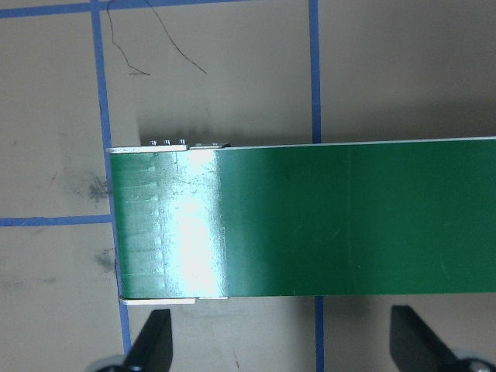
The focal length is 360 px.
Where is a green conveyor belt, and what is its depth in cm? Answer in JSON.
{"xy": [369, 218], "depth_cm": 35.1}
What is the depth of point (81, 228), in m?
0.44
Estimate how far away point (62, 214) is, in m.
0.43
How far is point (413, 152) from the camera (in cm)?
34.2
